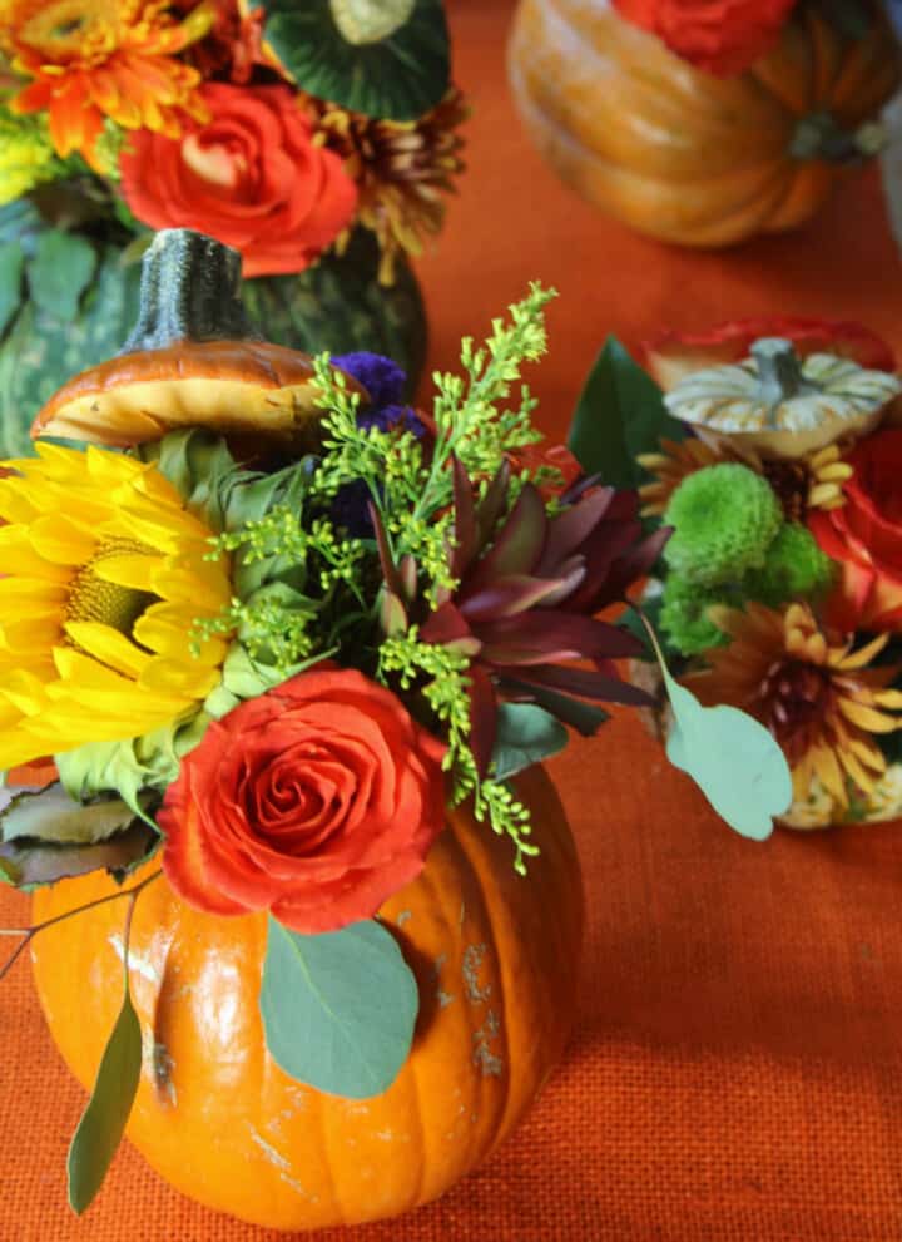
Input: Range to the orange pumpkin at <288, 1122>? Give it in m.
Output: 0.517
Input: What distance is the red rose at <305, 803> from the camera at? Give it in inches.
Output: 18.3
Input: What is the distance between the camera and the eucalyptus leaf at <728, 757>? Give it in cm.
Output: 46.4
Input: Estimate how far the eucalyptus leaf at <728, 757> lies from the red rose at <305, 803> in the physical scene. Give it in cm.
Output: 10.2
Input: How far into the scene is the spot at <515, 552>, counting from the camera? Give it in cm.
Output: 47.0
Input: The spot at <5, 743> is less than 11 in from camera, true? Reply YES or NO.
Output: NO
